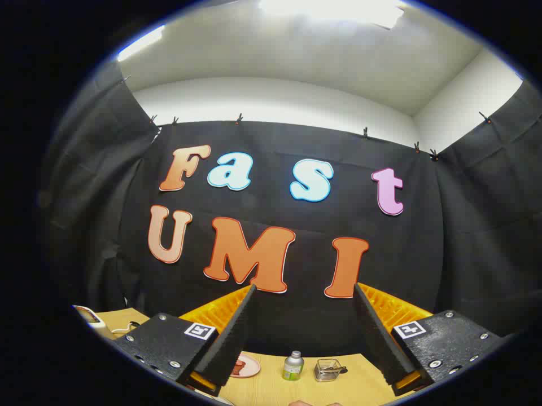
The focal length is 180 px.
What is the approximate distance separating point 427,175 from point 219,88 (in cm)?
226.0

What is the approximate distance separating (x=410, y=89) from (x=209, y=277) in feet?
9.232

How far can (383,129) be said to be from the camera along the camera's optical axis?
5.320ft

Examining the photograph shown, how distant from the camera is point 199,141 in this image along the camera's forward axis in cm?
118.0

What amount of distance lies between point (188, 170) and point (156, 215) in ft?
1.169

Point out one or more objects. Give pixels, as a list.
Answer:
- bench (280,386)
- glass holder (328,370)
- bottle (293,365)
- plate (246,367)

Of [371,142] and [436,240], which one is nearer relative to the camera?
[436,240]

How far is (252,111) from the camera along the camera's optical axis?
1.588 meters

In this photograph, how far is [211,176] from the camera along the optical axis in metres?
0.979

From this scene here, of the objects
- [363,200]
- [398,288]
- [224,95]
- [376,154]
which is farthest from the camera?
[224,95]

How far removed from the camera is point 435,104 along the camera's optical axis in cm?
121.1

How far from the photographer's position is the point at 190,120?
148.5 cm

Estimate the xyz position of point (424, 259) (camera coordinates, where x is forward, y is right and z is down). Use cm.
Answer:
(59.3, 68.6, 30.0)

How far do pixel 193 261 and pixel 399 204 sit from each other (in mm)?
1051

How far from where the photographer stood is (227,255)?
759 millimetres

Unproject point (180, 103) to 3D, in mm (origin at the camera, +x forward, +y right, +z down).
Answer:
(1614, -1097, -1270)

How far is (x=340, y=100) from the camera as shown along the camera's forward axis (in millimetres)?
1787

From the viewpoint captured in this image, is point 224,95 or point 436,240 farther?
point 224,95
